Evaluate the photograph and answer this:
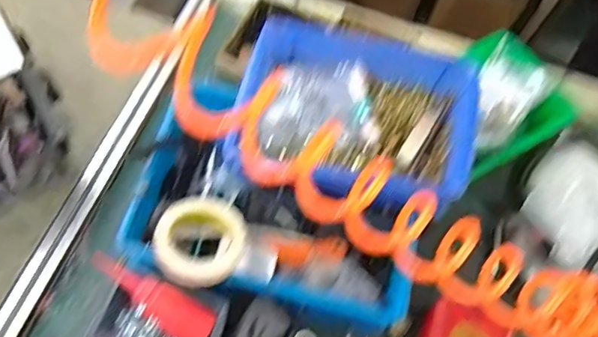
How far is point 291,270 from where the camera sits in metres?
0.663

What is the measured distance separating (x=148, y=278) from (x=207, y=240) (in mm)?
93

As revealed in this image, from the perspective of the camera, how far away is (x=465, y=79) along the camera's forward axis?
711 millimetres

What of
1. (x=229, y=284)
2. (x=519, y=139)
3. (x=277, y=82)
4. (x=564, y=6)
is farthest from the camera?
(x=564, y=6)

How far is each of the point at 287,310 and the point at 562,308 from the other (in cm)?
31.0

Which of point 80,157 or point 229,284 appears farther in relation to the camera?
point 80,157

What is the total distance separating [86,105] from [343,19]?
0.467 m

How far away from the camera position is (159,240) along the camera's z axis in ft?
2.048

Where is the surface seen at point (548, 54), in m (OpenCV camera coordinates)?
(0.809, -0.371, 1.742)

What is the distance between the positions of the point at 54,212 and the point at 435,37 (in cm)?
71.0

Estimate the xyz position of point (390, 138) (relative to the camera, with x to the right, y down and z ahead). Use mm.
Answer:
(120, -39, 687)

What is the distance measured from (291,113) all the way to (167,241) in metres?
0.231

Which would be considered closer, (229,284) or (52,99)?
(229,284)

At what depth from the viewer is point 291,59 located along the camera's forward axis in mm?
731

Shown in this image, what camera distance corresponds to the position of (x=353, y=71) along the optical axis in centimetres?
70.8

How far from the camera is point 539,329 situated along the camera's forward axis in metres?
0.532

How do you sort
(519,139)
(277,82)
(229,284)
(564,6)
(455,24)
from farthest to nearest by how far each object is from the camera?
(455,24) → (564,6) → (519,139) → (277,82) → (229,284)

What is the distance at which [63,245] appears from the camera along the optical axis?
2.419ft

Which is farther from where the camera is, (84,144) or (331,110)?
(84,144)

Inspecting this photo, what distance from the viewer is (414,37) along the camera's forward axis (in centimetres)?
94.2

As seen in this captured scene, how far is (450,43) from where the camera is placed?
36.91 inches

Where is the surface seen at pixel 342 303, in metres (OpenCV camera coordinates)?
(0.054, 0.173, 0.650)

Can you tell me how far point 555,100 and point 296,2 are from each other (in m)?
0.468
